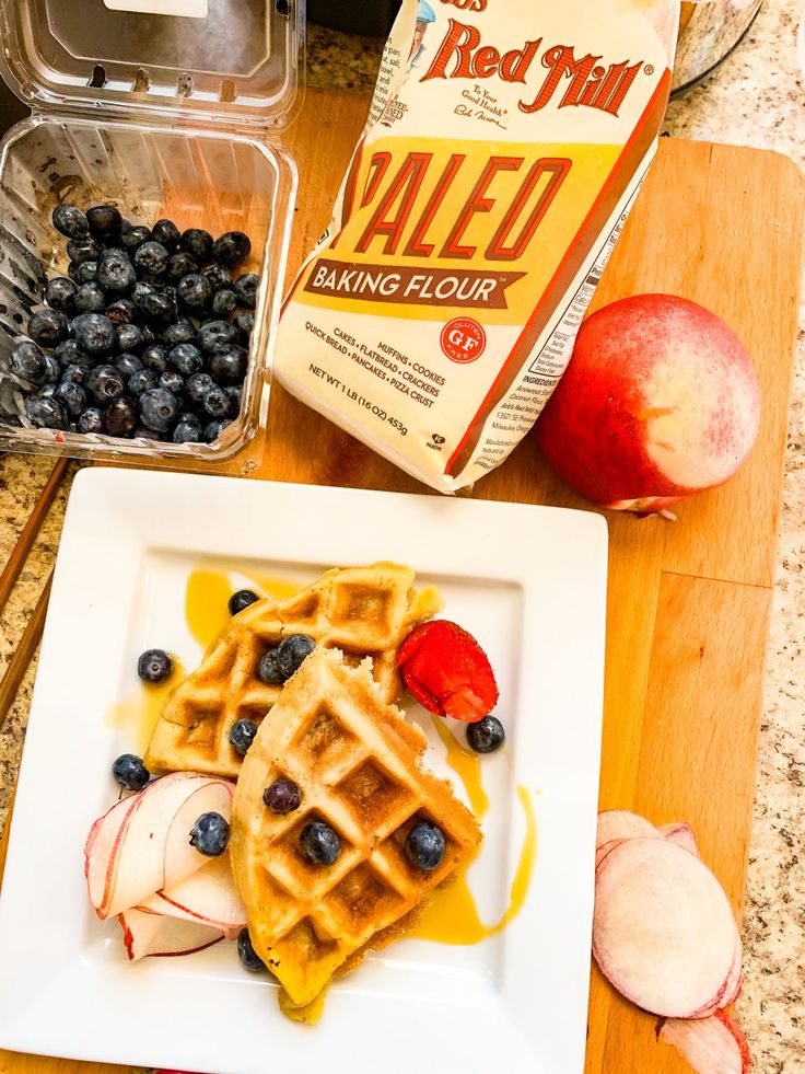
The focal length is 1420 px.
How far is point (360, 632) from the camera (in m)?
0.48
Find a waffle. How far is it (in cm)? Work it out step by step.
Location: (358, 807)
Edge pixels: (305, 1004), (354, 669)
Span in the image = sqrt((354 - 305)^2 + (1004 - 669)^2) = 339 px
Actual span: about 11.0 cm
Depth = focal length * actual span / span in the image = 1420 * 11.0 / 339 = 46.1 cm
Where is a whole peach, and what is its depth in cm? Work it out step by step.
Location: (652, 404)
Edge pixels: (571, 485), (728, 327)
Span in the image = sqrt((728 - 571)^2 + (485 - 327)^2) = 223 px
Actual span: about 7.5 cm
Depth = focal length * actual span / span in the image = 1420 * 7.5 / 223 = 47.8 cm
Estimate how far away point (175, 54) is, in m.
0.51
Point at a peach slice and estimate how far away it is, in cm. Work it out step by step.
Location: (663, 927)
Edge pixels: (630, 840), (693, 1015)
Span in the image = sqrt((693 - 630)^2 + (1015 - 840)^2) = 186 px
Actual span: about 6.5 cm
Depth = focal length * actual span / span in the image = 1420 * 6.5 / 186 = 49.6 cm
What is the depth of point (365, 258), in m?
0.48
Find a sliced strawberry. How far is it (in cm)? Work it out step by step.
Location: (447, 671)
Edge pixels: (411, 631), (487, 714)
Span in the image = sqrt((487 - 411)^2 + (714 - 631)^2) = 113 px
Actual span: about 3.8 cm
Depth = focal length * actual span / span in the image = 1420 * 3.8 / 113 = 47.8 cm
